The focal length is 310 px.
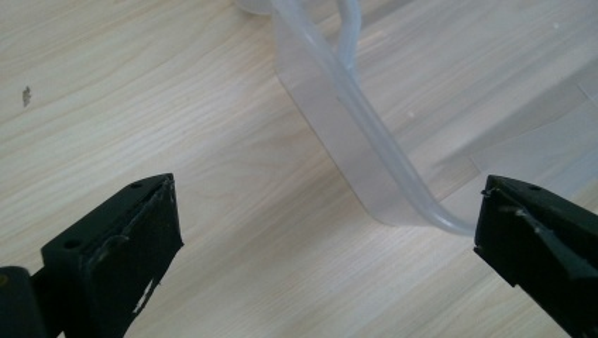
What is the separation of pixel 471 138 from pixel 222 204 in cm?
20.2

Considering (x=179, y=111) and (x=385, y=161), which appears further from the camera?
(x=179, y=111)

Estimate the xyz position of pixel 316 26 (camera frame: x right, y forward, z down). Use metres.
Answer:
(0.015, 0.255, -0.120)

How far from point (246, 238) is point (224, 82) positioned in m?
0.122

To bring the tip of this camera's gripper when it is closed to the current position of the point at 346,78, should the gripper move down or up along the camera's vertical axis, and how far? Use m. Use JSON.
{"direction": "up", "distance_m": 0.049}

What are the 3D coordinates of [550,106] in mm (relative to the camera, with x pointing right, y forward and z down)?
(211, 254, -53)

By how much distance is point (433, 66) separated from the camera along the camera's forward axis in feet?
0.835

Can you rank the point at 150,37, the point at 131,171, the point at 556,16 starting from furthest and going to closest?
the point at 556,16 → the point at 150,37 → the point at 131,171

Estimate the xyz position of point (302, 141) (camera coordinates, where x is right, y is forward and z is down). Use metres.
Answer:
(0.003, 0.236, -0.021)

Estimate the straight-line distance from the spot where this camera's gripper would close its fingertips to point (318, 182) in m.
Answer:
0.117

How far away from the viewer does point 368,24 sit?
0.850 feet

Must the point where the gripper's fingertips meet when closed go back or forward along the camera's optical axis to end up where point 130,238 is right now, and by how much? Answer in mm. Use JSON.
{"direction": "back", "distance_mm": 45}

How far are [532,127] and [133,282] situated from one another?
0.976 feet

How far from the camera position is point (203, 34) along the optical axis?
0.815 ft

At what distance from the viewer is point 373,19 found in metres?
0.260

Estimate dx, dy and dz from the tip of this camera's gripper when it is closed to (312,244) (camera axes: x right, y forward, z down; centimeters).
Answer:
(0.0, 10.8, 4.7)

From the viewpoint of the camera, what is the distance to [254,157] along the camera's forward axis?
0.231 meters

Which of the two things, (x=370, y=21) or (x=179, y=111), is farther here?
(x=370, y=21)

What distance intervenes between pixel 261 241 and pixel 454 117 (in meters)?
0.181

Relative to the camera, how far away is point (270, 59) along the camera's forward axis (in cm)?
24.8

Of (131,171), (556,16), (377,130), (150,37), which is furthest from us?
(556,16)

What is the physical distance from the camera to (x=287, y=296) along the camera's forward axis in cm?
21.4

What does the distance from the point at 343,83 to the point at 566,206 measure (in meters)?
0.094

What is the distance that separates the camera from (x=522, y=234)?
74mm

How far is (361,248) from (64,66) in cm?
26.7

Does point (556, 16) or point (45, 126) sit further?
point (556, 16)

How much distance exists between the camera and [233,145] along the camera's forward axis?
0.758 ft
